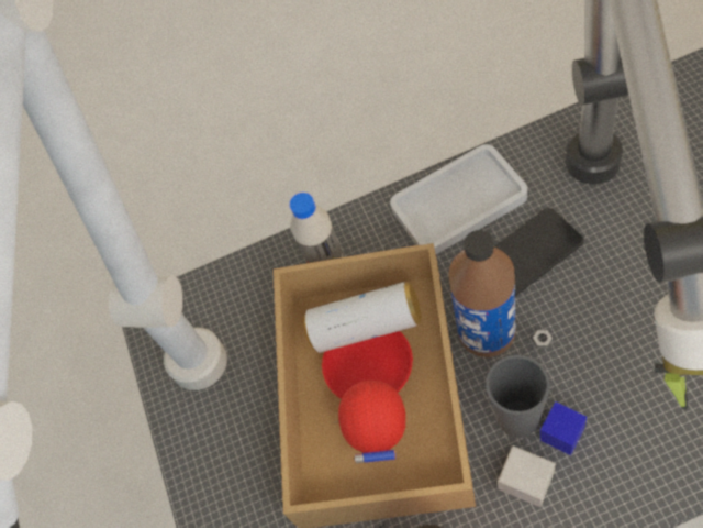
Operator: Next, the distance between the block at (562, 428) and the phone at (539, 246).
Robot: approx. 0.25 meters
Operator: Say the depth of the block at (562, 428).
Robot: approx. 0.91 meters
Operator: Camera distance of the spot at (310, 207)?
Robot: approx. 0.99 meters
